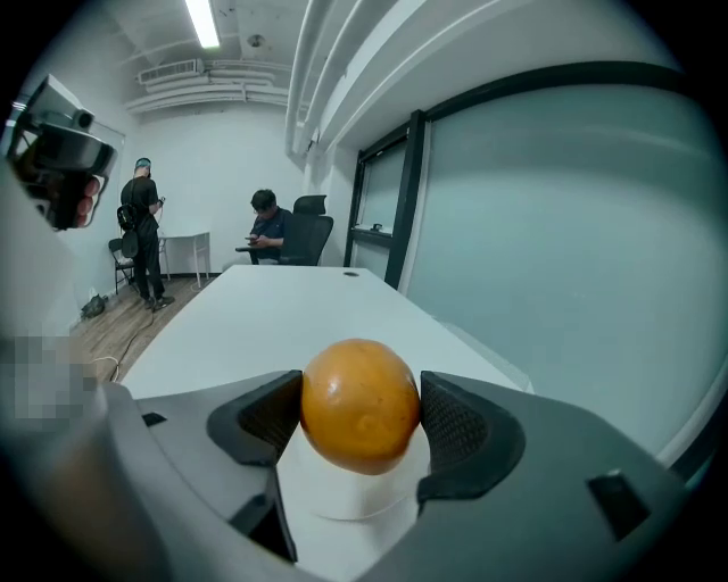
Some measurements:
From the camera's point of view, is the point at x=284, y=156 more than 330 centimeters away? True or false? -> false
the depth at the point at x=340, y=134? Tell me briefly. -> Maybe 138 centimeters.
Which has the larger depth value, the point at x=355, y=315 or the point at x=466, y=352? Tell me briefly. -> Farther: the point at x=355, y=315
